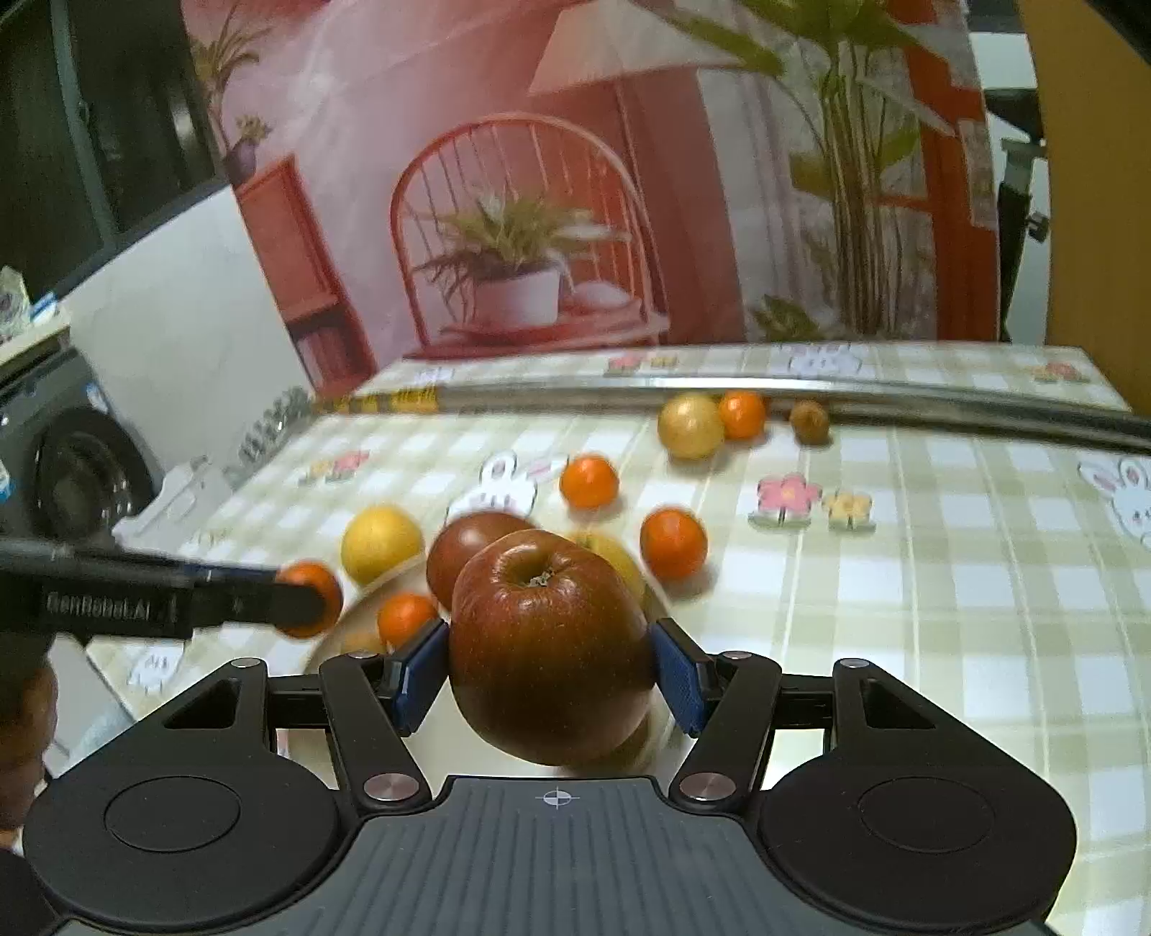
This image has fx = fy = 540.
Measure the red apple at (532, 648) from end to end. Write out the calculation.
Physical size ≈ 4.8 cm
Endpoints: (449, 648), (650, 648)
Size in the image = 650 - 449 = 201 px
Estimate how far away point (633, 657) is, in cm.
12.1
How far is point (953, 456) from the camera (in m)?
0.284
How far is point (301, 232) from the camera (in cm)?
78.4
